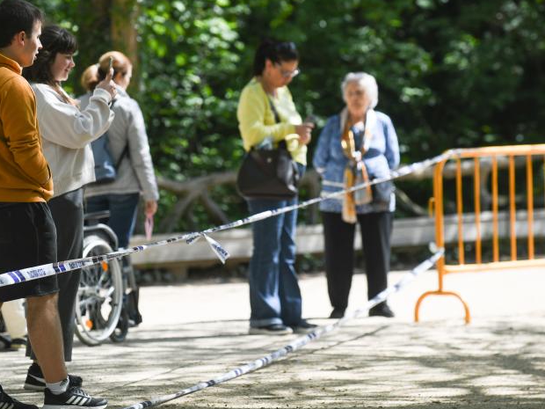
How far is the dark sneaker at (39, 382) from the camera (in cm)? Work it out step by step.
Edges: (27, 371), (82, 386)
Real span across the line of sight ≈ 28.5 cm
Span in the image = √((82 − 27)² + (386 − 371)²) = 57 px
Focal length ≈ 2560 px
Depth = focal length × real span ÷ span in the image = 2560 × 28.5 ÷ 57 = 1280.0 cm
